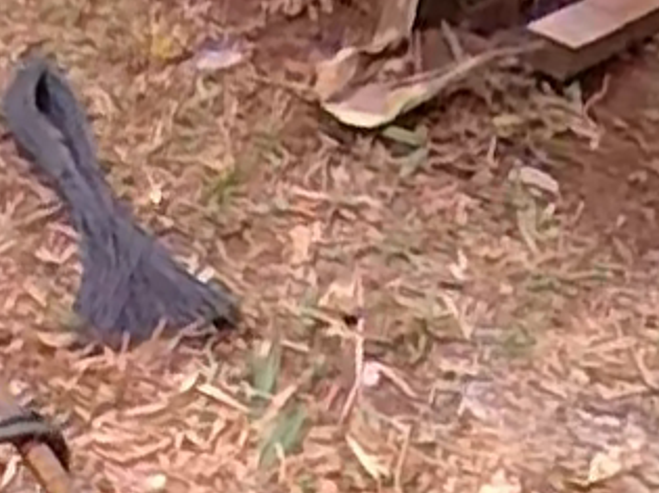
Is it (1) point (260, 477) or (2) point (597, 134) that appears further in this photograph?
(2) point (597, 134)

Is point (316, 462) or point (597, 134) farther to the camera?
point (597, 134)

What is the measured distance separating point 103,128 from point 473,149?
0.330 meters

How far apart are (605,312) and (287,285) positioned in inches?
9.91

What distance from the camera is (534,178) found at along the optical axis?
1134mm

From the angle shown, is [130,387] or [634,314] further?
[634,314]

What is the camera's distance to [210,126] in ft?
3.839

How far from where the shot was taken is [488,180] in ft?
3.699

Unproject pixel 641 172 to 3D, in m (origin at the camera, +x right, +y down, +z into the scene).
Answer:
(0.271, -0.065, 1.154)

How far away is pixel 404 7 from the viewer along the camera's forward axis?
1145 millimetres

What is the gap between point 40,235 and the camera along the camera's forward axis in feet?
3.442

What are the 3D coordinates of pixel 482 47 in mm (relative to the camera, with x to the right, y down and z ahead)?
(135, -178, 1171)

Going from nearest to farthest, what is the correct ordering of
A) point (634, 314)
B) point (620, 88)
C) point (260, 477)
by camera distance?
point (260, 477) < point (634, 314) < point (620, 88)

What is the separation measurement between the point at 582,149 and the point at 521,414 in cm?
29.2

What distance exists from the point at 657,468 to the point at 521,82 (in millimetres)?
378

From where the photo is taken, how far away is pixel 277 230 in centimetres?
108.0

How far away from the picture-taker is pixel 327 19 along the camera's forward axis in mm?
1210

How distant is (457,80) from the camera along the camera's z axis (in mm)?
1144

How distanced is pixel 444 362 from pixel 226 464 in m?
0.194

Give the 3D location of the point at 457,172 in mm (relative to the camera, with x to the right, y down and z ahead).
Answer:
(109, -64, 1126)

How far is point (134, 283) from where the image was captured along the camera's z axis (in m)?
1.002

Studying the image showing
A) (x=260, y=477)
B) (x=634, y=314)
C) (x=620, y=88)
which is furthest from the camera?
(x=620, y=88)

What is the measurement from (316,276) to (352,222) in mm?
86
